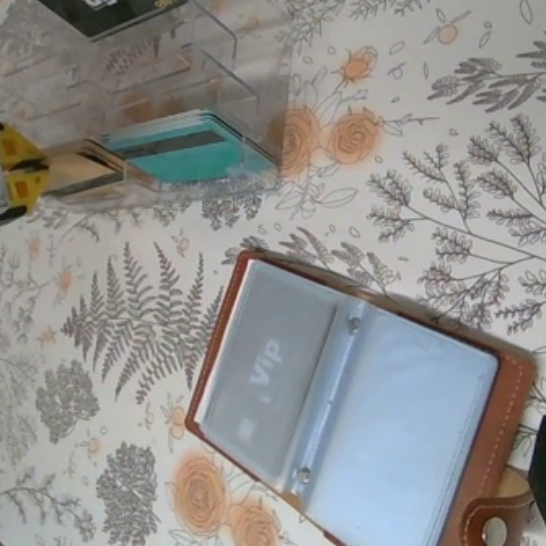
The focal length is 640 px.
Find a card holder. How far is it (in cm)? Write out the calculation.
Position in the image: (375, 418)
Opposite edges: (324, 534), (413, 319)
Size in pixels = √((413 - 324)² + (534 - 319)²) = 233 px
Real size ≈ 10.0 cm
Depth = focal length · real size / size in pixels = 640 · 10.0 / 233 = 27.5 cm
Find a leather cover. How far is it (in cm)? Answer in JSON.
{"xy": [479, 501], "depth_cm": 20.9}
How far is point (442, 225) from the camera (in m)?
0.276
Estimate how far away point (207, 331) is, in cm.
35.9
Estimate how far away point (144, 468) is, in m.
0.370
